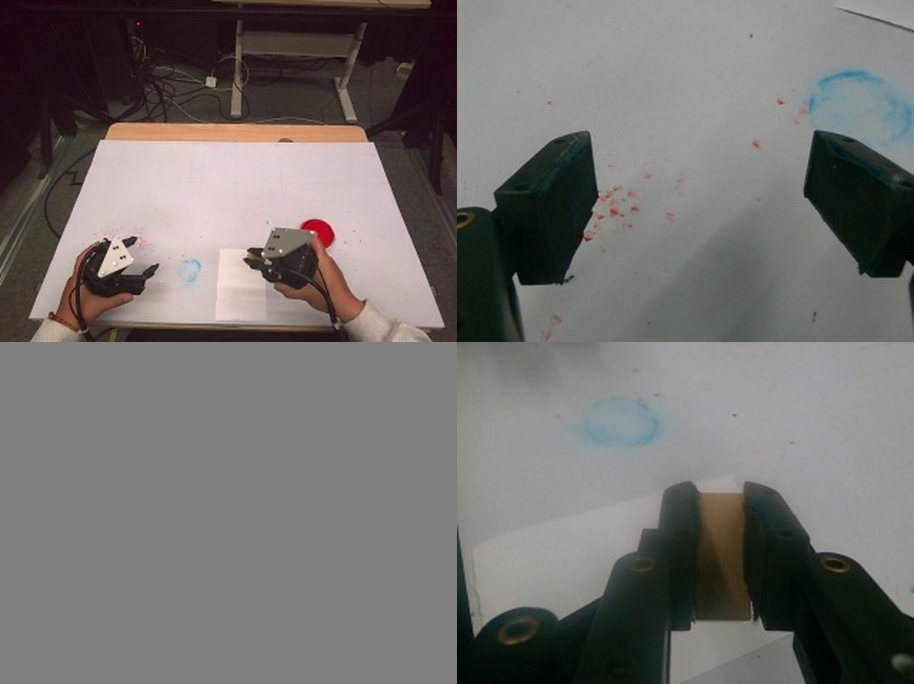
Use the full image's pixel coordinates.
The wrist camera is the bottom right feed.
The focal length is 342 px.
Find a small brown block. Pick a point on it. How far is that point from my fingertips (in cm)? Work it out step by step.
Where the fingertips would meet: at (717, 528), depth ≈ 11.2 cm
Small brown block: at (720, 552), depth ≈ 9.6 cm
Forward = object depth - fingertip depth = 9.6 - 11.2 = -1.6 cm
Right of the fingertips ≈ 0.0 cm
Down from the fingertips ≈ 0.6 cm
Total distance = √(forward² + right² + down²) = √((-1.6)² + 0.0² + 0.6²) = 1.7 cm
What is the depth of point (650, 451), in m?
0.219
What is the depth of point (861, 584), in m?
0.067
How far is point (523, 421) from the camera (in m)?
0.218
